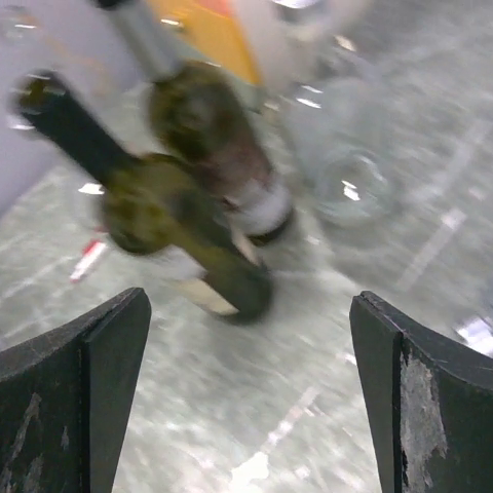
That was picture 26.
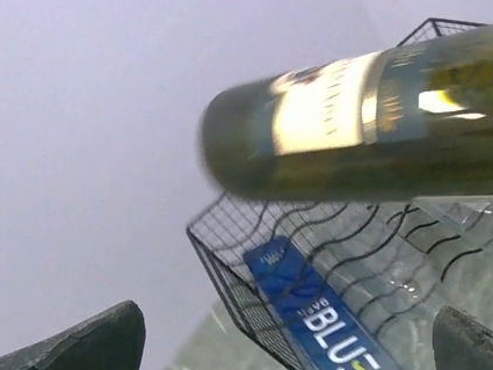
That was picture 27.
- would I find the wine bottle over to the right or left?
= right
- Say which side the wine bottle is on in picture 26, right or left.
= left
